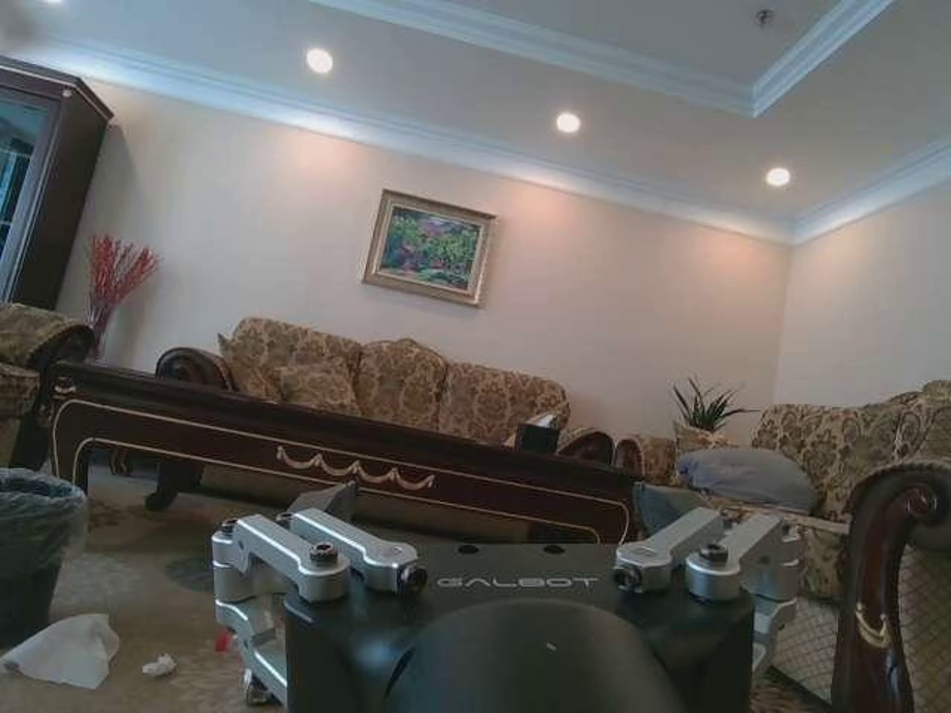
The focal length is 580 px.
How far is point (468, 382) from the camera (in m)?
3.321
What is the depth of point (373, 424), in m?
1.558
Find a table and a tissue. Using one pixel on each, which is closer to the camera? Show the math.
Table: at (343, 462), depth ~ 157.9 cm
Tissue: at (64, 648), depth ~ 93.5 cm
Depths: 93.5 < 157.9
Closer to the camera: tissue
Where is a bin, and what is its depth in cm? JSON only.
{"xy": [33, 551], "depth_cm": 95.2}
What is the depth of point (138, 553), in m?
1.578
